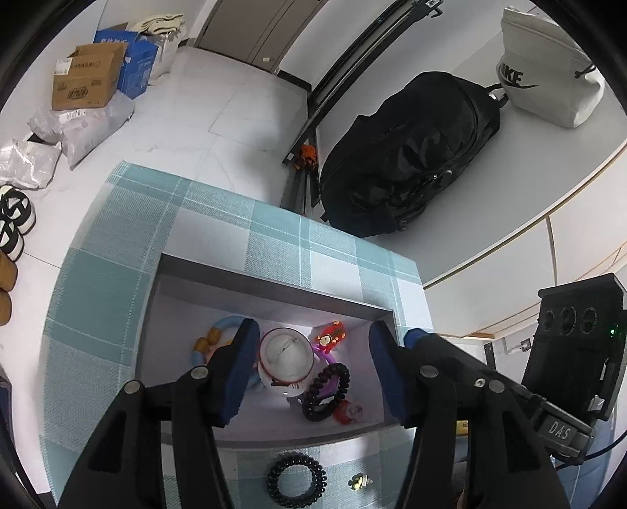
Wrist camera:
The actual distance between pixel (410,125) and pixel (359,441) is close to 0.487 m.
The 3D distance between pixel (137,360) and pixel (165,208) comes to 0.152 m.
From the lens, pixel (201,128) is about 0.872 m away.
The distance from the camera to pixel (359,441) is 0.182 m.
